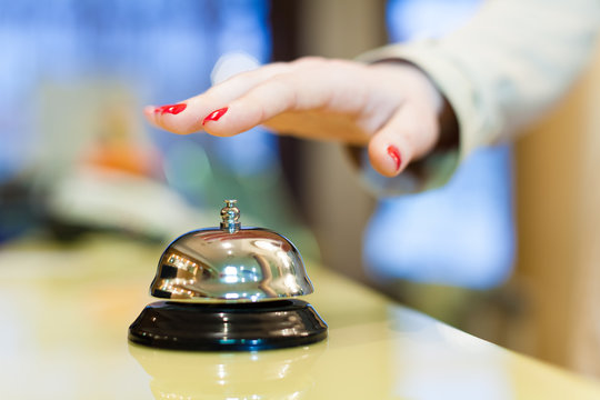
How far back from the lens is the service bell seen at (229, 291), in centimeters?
Looks like 47 centimeters.
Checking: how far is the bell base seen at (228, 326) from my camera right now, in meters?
Maybe 0.48 meters.
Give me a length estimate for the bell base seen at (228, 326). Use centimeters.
It's about 8 centimeters long.
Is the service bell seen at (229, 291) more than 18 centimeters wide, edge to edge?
no
